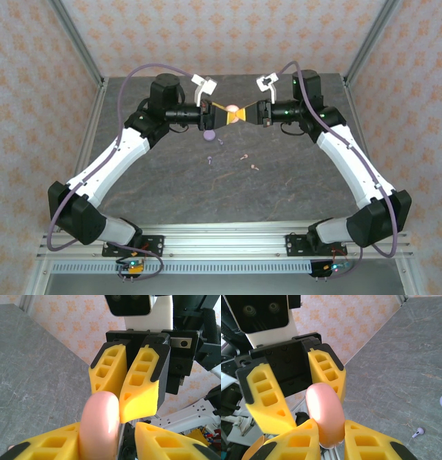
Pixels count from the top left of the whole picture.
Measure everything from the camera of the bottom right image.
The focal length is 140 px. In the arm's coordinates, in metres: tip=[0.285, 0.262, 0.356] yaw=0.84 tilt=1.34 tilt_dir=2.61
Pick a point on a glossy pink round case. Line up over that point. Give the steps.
Glossy pink round case: at (324, 408)
Where the gripper would land: (333, 426)
Gap right in the picture ≈ 0.007 m (as if seen from straight overhead; perspective puts the point's pixel left of the landing spot)
Gap up in the picture ≈ 0.004 m
Picture right, in the arm's axes = (cos(yaw), sin(yaw)) = (cos(0.84), sin(0.84)) = (0.667, 0.745)
Picture up, in the arm's axes = (-sin(yaw), cos(yaw)) = (-0.745, 0.667)
Move = gap right × picture right + gap up × picture up = 0.007 × (0.667, 0.745) + 0.004 × (-0.745, 0.667) = (0.002, 0.008) m
Target = tip + move = (0.285, 0.262) + (0.002, 0.008) = (0.287, 0.270) m
Distance to move = √(0.002² + 0.008²) = 0.008 m
Lined up to begin with (within 0.02 m)? 0.008 < 0.02, so yes
